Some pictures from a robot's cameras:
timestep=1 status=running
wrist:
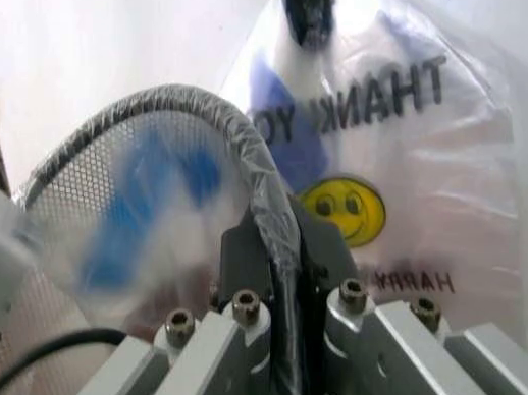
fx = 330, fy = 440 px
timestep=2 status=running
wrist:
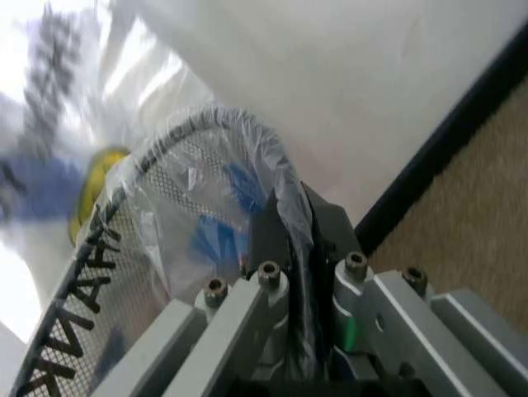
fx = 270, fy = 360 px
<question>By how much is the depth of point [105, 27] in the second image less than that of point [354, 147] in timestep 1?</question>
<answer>126 mm</answer>
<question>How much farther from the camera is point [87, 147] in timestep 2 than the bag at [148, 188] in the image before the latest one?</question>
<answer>119 mm</answer>
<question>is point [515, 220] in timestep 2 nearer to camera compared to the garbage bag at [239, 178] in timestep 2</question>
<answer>No</answer>
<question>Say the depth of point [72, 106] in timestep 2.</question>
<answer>266 mm</answer>
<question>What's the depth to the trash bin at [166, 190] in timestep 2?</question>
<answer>186 mm</answer>
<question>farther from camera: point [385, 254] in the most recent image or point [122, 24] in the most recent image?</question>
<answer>Point [385, 254] in the most recent image</answer>
